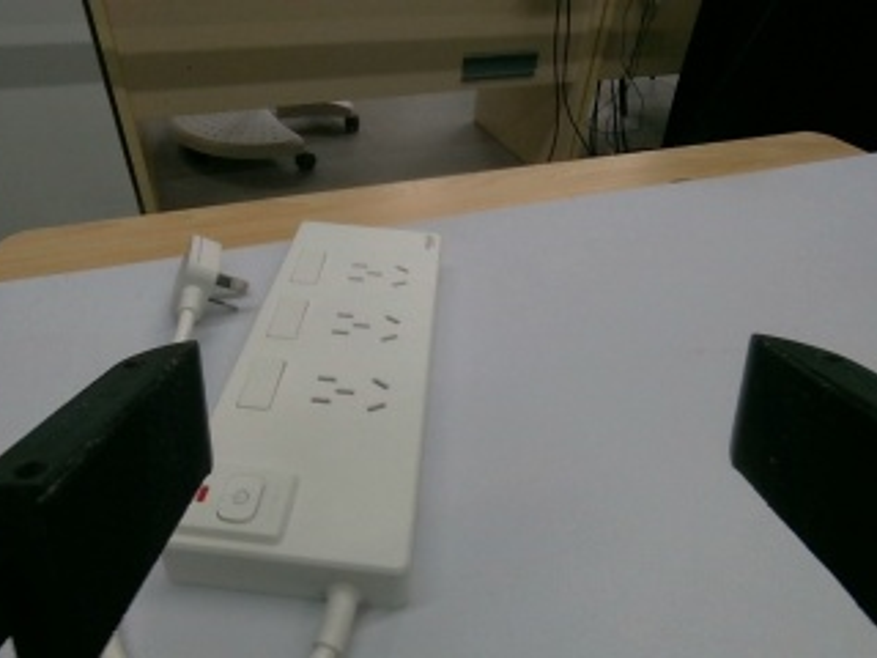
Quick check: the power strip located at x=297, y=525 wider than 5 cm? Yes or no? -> yes
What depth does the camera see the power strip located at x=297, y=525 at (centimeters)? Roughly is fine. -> 21 cm from the camera.
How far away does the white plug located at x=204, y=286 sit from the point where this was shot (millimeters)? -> Roughly 308 mm from the viewpoint.
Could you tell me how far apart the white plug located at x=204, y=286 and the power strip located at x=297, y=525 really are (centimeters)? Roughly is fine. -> Roughly 15 cm in a straight line.
